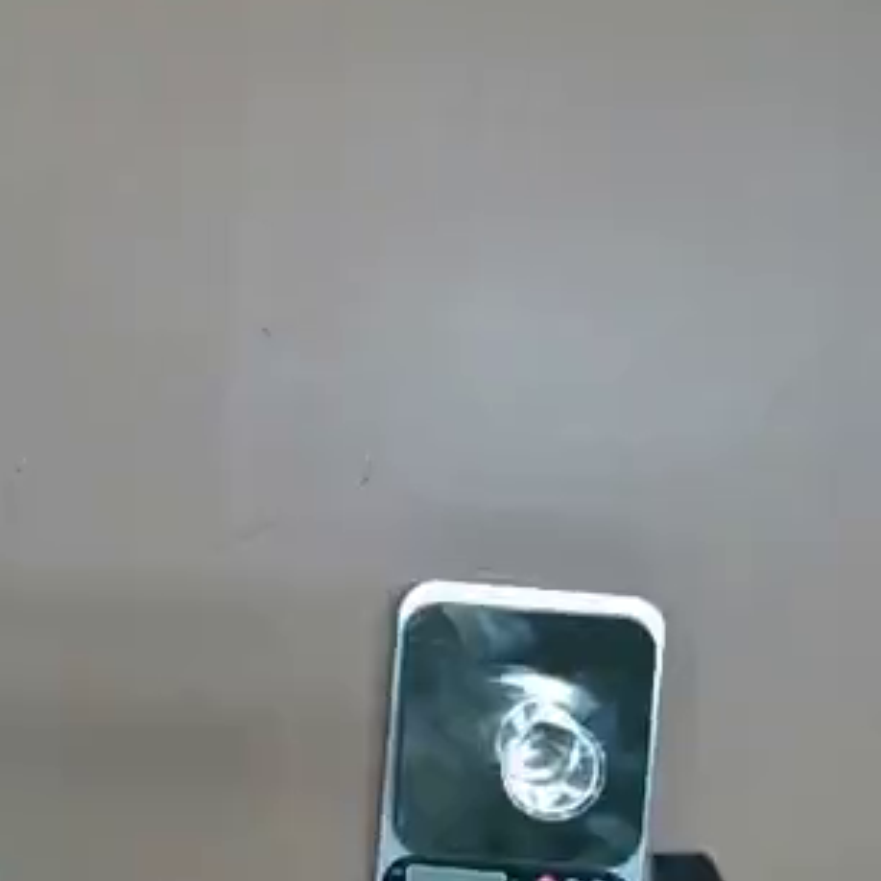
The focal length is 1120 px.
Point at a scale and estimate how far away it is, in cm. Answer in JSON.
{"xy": [522, 683], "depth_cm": 60.7}
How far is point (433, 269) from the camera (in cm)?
63.0
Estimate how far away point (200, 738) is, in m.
0.632
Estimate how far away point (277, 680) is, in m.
0.632
